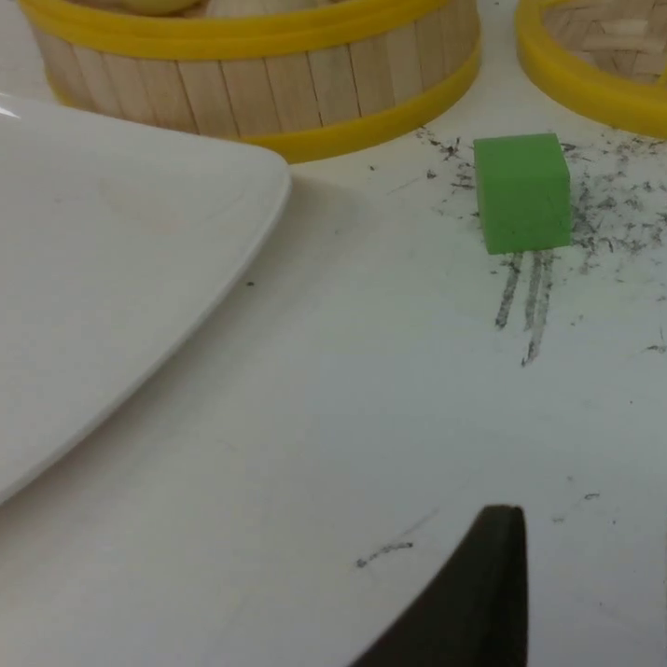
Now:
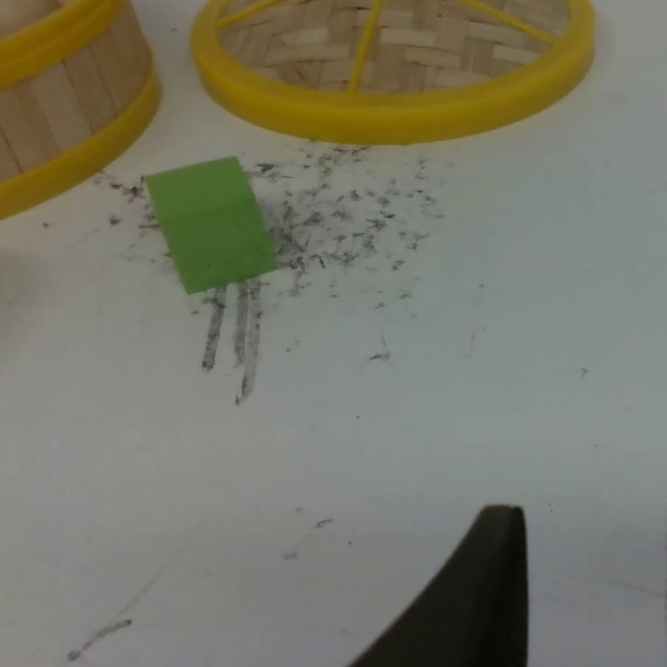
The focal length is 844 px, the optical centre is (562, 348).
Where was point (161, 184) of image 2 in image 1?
[485, 149]
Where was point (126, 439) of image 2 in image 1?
[423, 377]
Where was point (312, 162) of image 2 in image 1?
[611, 149]
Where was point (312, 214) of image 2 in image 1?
[607, 198]
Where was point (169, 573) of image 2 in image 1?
[449, 508]
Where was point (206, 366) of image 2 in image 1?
[499, 324]
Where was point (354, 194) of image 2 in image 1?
[647, 185]
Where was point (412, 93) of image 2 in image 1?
out of view
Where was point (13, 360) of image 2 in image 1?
[335, 285]
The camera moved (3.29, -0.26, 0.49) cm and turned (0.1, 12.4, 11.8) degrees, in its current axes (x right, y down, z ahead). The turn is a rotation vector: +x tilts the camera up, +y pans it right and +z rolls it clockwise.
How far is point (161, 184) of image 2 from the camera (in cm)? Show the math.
In image 1: (485, 149)
Lens distortion: small
With the camera's turn undone = (485, 149) rotated by (-0.1, -12.4, -11.8) degrees = (254, 181)
Shift in x = 254 - 161 = 93 px
Pixels from centre = 254 - 562 = -308 px
Depth = (focal length * move right - pixels from centre * move ahead) / shift = (844 * 3.29 - (-308) * 0.49) / 93 = (2776.76 - (-150.92)) / 93 = 2927.68 / 93 = 31.5 cm
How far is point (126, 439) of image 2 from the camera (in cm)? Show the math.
In image 1: (423, 377)
Lens distortion: small
With the camera's turn undone = (423, 377) rotated by (-0.1, -12.4, -11.8) degrees = (236, 429)
Shift in x = 236 - 126 = 110 px
Pixels from centre = 236 - 562 = -326 px
Depth = (focal length * move right - pixels from centre * move ahead) / shift = (844 * 3.29 - (-326) * 0.49) / 110 = (2776.76 - (-159.74)) / 110 = 2936.5 / 110 = 26.7 cm
